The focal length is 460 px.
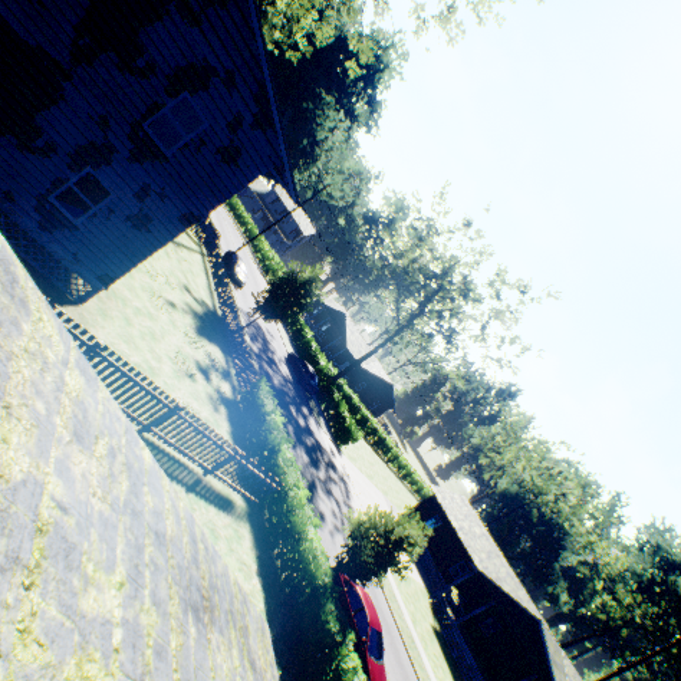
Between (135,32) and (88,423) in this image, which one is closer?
(88,423)

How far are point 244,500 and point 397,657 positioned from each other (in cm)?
1264

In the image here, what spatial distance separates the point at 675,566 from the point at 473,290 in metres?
40.4

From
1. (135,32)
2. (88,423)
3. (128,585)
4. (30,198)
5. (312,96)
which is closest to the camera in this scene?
(128,585)

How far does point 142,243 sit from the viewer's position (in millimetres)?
14729

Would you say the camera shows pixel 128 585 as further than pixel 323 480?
No

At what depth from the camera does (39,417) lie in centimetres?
204

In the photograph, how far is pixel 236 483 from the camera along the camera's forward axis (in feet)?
55.5

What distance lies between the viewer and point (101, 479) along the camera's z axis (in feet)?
8.03

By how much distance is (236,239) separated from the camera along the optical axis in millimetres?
61030

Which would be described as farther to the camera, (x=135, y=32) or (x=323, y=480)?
(x=323, y=480)

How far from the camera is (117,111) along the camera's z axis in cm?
1253

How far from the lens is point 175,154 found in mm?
13621

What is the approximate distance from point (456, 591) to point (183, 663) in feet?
136

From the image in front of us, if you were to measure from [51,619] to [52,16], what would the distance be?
14.2 meters

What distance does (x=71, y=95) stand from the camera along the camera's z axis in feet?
39.3

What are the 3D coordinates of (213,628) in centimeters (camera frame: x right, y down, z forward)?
(-101, 229, 349)

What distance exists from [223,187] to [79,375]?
1318 centimetres

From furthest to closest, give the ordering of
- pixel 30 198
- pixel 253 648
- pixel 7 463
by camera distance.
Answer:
pixel 30 198
pixel 253 648
pixel 7 463

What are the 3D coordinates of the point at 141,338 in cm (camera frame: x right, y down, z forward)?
(-801, -5, 1798)

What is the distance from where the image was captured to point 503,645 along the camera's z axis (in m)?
37.0

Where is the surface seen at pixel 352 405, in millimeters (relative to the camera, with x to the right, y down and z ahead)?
(1332, 8159, 56348)

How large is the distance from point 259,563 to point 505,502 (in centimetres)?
6070
